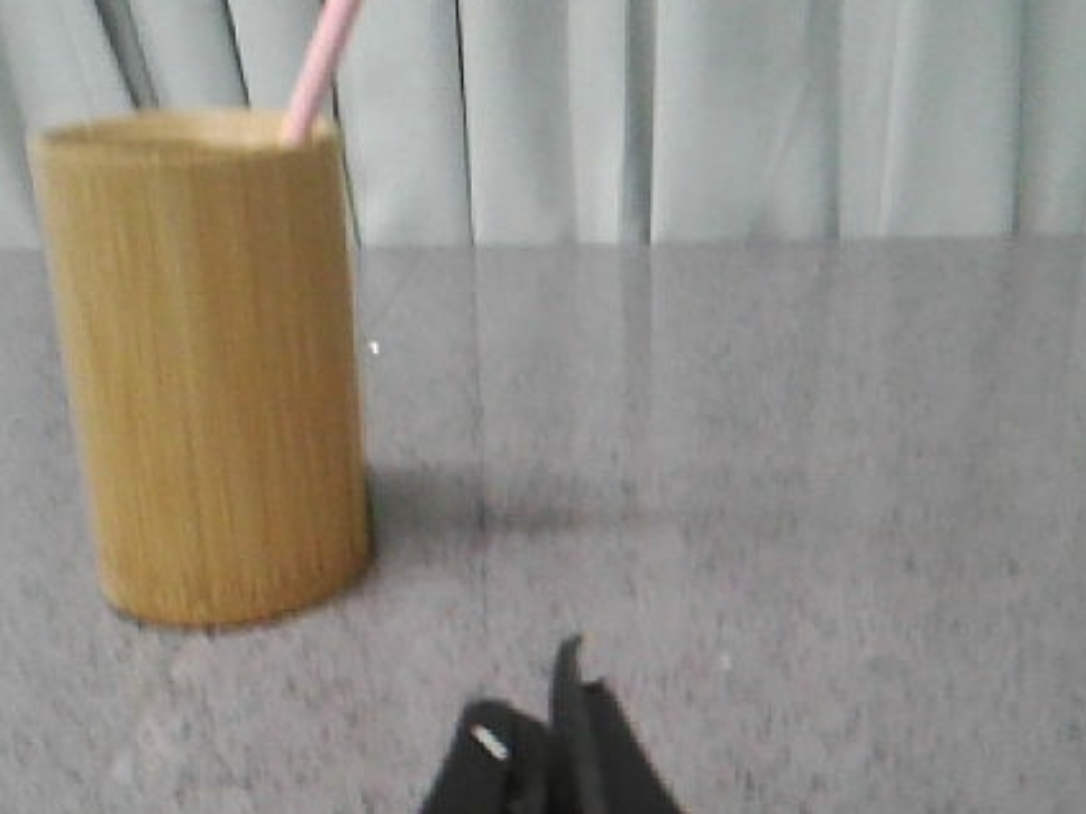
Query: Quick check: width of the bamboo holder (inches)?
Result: ~3.1 inches.
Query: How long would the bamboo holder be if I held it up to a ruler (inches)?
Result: ~6.0 inches.
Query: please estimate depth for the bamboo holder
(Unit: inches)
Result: ~12.3 inches.
